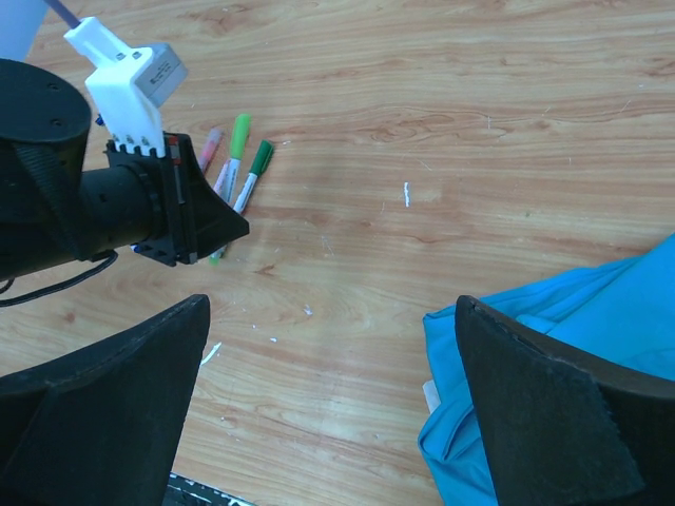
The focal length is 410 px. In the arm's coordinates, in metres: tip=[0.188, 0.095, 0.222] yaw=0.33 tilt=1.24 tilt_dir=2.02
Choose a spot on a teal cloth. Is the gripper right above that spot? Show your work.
Teal cloth: pixel (624, 315)
Going straight down, the gripper lands at: (408, 360)
Error right in the picture ≈ 0.149 m
Error up in the picture ≈ 0.020 m
Picture right, in the arm's axes = (cos(yaw), sin(yaw)) = (cos(0.33), sin(0.33)) = (0.946, 0.324)
Picture up, in the arm's axes = (-sin(yaw), cos(yaw)) = (-0.324, 0.946)
Move = error right × picture right + error up × picture up = 0.149 × (0.946, 0.324) + 0.020 × (-0.324, 0.946) = (0.134, 0.067) m
Goal = tip + move = (0.188, 0.095) + (0.134, 0.067) = (0.322, 0.162) m
Distance to move = √(0.134² + 0.067²) = 0.150 m
Lined up (within 0.02 m)? 0.150 ≥ 0.02, so no
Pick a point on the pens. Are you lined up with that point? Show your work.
Pens: pixel (252, 170)
Going straight down, the gripper lands at: (408, 360)
Error right in the picture ≈ -0.158 m
Error up in the picture ≈ 0.206 m
Picture right, in the arm's axes = (cos(yaw), sin(yaw)) = (cos(0.33), sin(0.33)) = (0.946, 0.324)
Picture up, in the arm's axes = (-sin(yaw), cos(yaw)) = (-0.324, 0.946)
Move = error right × picture right + error up × picture up = -0.158 × (0.946, 0.324) + 0.206 × (-0.324, 0.946) = (-0.216, 0.144) m
Goal = tip + move = (0.188, 0.095) + (-0.216, 0.144) = (-0.028, 0.239) m
Distance to move = √((-0.216)² + 0.144²) = 0.260 m
Lined up (within 0.02 m)? 0.260 ≥ 0.02, so no
